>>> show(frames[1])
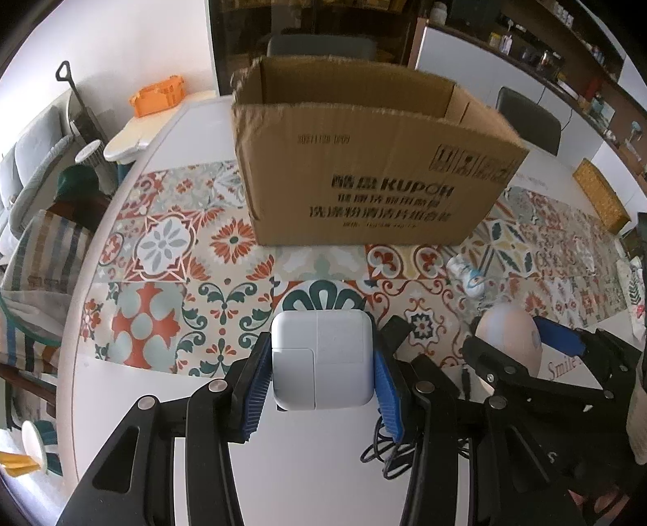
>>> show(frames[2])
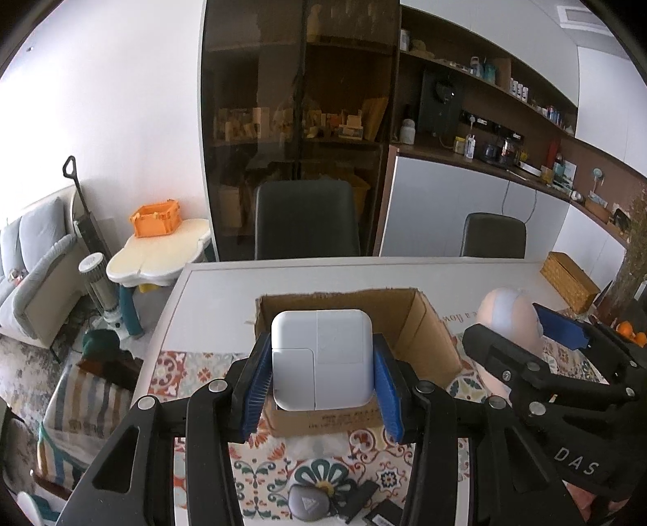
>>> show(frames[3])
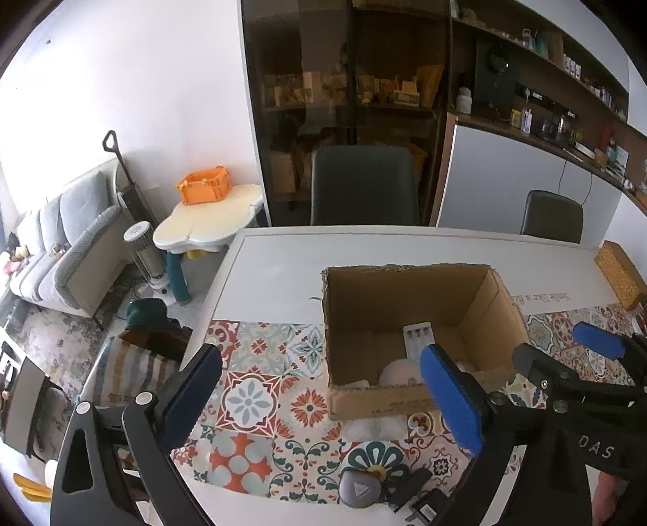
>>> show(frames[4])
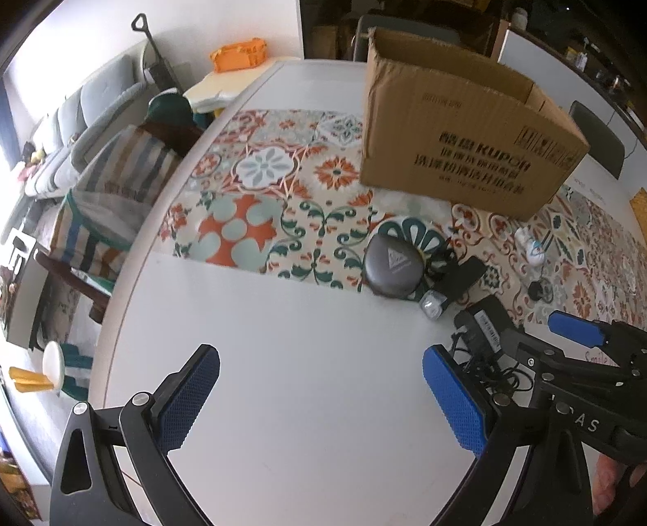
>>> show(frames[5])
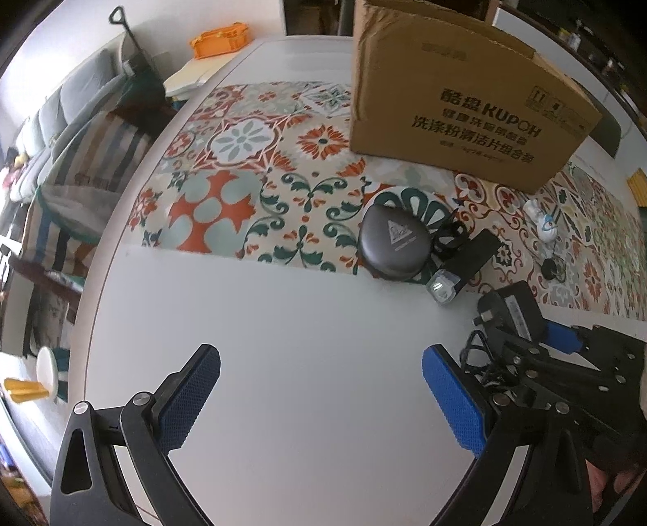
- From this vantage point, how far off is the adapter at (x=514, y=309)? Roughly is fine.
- About 14 cm
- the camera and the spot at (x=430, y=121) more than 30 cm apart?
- No
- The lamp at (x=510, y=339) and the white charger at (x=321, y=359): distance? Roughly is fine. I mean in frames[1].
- About 13 cm
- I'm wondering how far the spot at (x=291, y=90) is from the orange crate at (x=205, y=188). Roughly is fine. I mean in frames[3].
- About 72 cm
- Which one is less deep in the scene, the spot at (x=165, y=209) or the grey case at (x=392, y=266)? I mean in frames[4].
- The grey case at (x=392, y=266)
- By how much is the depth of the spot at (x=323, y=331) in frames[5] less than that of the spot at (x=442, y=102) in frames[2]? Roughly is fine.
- 95 cm
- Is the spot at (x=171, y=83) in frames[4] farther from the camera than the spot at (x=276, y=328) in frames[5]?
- Yes
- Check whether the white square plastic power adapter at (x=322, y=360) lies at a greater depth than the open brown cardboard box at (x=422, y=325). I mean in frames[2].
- No
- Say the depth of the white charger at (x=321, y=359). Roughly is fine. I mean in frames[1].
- About 9 cm
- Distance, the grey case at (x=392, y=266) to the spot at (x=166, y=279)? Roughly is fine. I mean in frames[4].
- About 22 cm
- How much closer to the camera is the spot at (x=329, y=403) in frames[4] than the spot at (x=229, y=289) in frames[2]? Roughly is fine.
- 38 cm
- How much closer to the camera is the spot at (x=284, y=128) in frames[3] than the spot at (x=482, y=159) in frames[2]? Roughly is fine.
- 17 cm
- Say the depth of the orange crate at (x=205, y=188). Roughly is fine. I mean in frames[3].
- About 128 cm
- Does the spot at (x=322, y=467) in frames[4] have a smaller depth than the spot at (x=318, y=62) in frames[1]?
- Yes
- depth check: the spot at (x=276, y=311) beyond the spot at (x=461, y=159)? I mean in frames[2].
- No
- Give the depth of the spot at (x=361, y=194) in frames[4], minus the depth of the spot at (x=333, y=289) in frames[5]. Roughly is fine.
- 9 cm
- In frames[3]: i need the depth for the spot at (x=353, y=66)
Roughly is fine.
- About 79 cm
